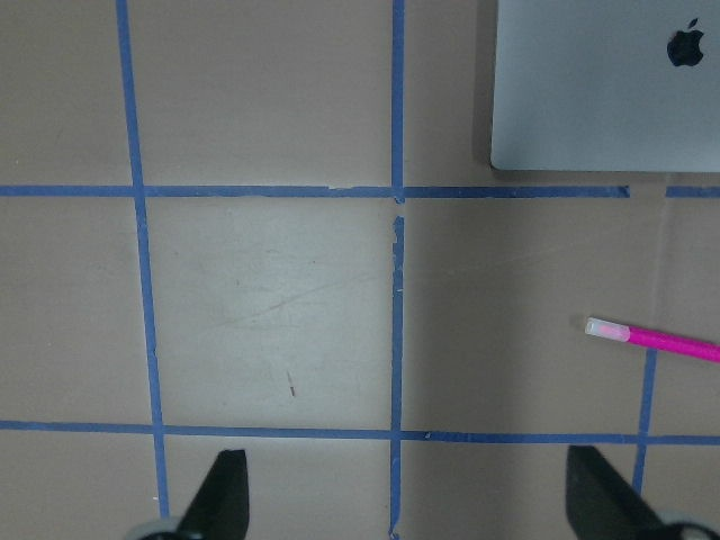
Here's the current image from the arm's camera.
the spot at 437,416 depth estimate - 51.4cm
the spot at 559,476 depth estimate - 52.1cm
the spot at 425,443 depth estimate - 52.0cm
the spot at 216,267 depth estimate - 49.5cm
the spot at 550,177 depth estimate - 46.4cm
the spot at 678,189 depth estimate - 46.2cm
